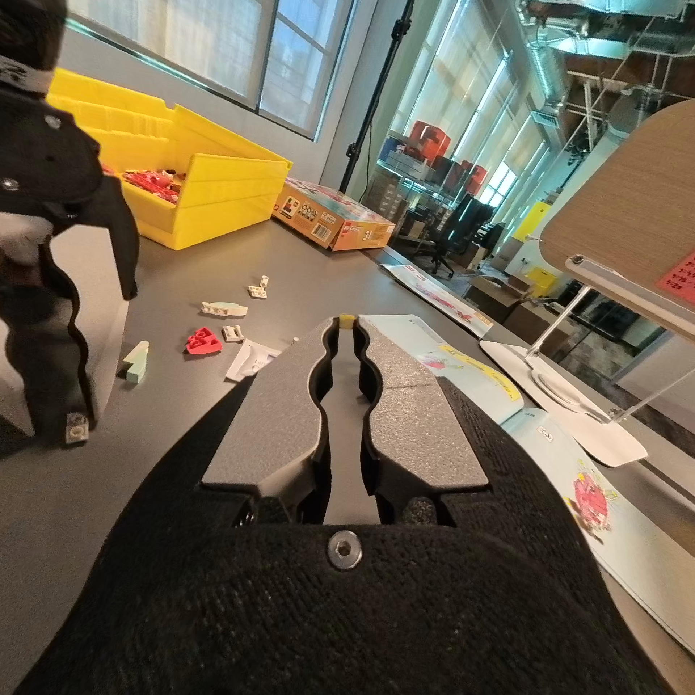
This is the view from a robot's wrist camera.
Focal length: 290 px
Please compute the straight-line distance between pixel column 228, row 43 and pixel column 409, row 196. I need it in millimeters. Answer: 2790 millimeters
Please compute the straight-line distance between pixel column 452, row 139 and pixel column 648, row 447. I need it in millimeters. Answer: 5704 millimeters
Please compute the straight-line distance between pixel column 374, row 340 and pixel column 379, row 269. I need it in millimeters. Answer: 489 millimeters
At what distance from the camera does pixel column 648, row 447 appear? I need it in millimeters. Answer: 425 millimeters
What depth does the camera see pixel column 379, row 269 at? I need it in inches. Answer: 22.7 inches
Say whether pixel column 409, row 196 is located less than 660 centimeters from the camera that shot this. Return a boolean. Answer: true
